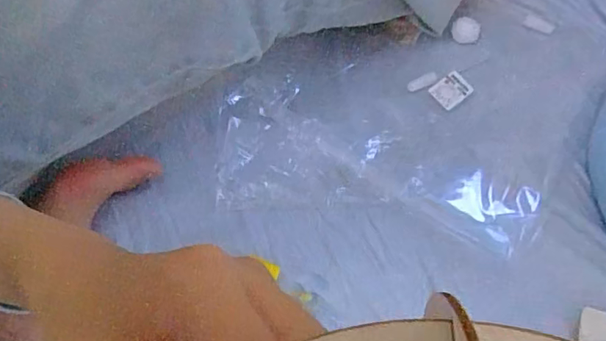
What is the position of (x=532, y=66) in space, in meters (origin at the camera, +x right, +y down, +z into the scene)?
(0.244, -0.111, 0.592)

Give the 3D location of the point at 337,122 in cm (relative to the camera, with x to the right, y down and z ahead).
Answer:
(3.3, -5.0, 54.3)

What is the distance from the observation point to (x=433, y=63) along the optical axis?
57.0cm

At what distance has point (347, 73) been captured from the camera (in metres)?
0.553

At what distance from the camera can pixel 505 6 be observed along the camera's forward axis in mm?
637

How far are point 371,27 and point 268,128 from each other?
0.539ft

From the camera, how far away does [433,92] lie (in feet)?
1.811

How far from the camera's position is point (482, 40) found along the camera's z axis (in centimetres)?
59.9

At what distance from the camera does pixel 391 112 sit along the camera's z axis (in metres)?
0.549

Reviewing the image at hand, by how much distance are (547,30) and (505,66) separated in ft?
0.251

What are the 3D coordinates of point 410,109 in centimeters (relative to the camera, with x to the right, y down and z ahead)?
(10.9, -6.2, 55.1)

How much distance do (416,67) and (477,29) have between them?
0.092 m

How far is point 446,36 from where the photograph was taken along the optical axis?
593 mm

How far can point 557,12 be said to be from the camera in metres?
0.631

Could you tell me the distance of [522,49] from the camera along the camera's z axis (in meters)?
0.601
